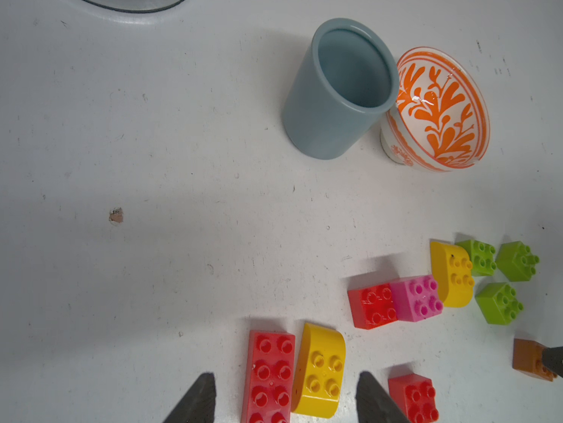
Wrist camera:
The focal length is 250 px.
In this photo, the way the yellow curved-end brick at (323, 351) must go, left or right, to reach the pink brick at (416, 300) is right.
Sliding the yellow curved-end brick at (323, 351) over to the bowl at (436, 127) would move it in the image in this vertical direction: up.
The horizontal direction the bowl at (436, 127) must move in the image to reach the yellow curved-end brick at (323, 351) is left.
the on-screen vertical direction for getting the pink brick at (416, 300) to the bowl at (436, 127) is up
